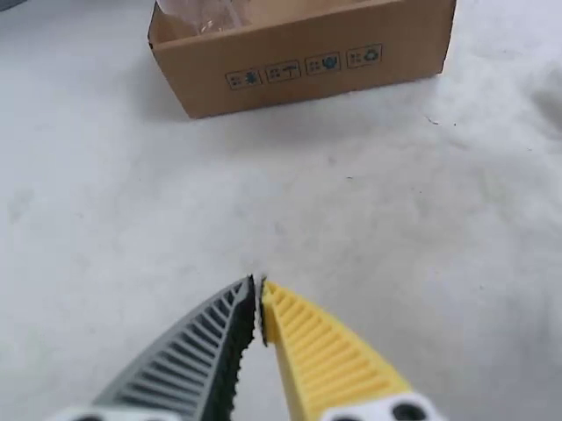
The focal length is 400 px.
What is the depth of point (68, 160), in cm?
29.1
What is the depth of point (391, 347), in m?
0.17
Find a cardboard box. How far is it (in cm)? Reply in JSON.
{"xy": [303, 48], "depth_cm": 23.9}
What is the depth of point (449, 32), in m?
0.23
